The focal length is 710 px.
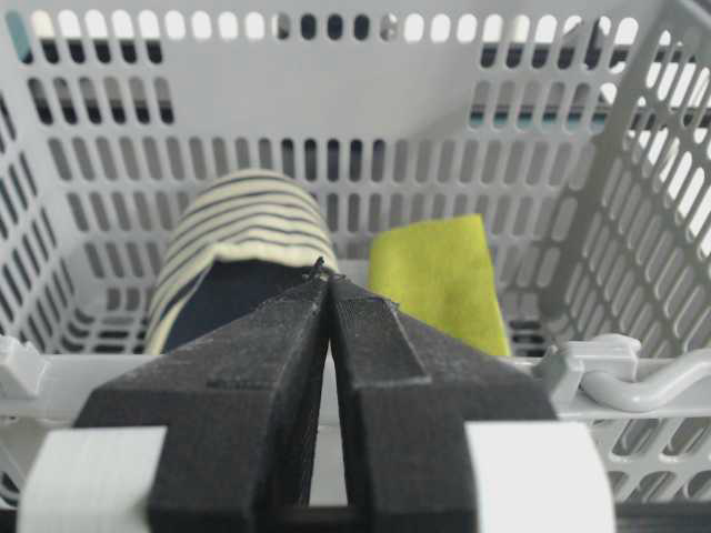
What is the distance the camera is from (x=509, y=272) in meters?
0.528

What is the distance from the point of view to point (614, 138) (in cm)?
44.1

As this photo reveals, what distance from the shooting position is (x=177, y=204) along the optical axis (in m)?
0.465

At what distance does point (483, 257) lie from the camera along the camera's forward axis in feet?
1.388

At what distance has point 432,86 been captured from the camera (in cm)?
41.3

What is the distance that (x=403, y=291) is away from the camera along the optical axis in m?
0.418
